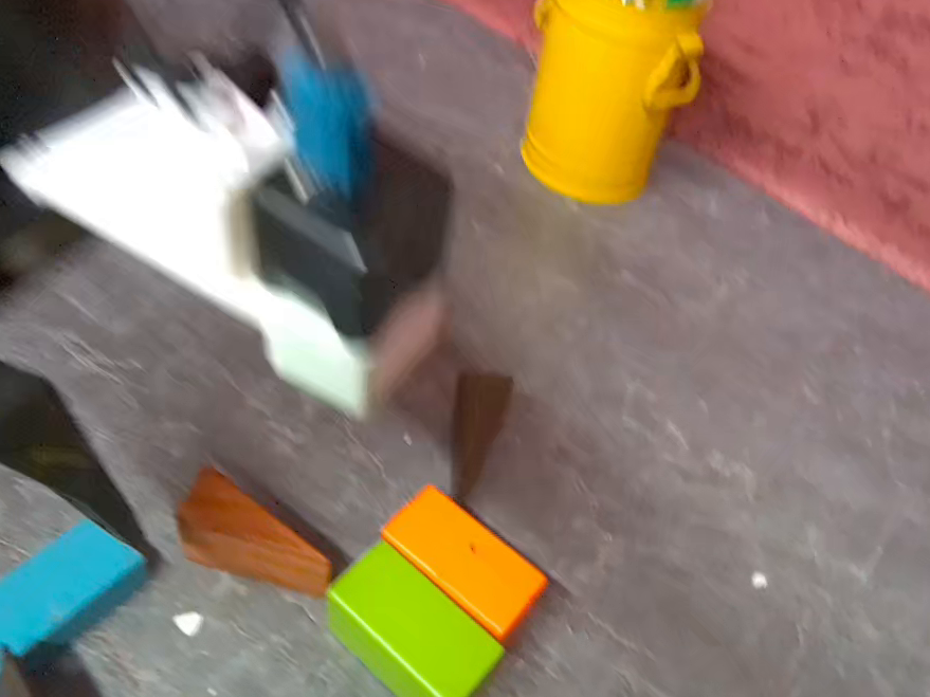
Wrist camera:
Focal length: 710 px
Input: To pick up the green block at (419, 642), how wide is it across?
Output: approx. 1.4in
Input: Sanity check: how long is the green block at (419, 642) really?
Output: approx. 2.4in
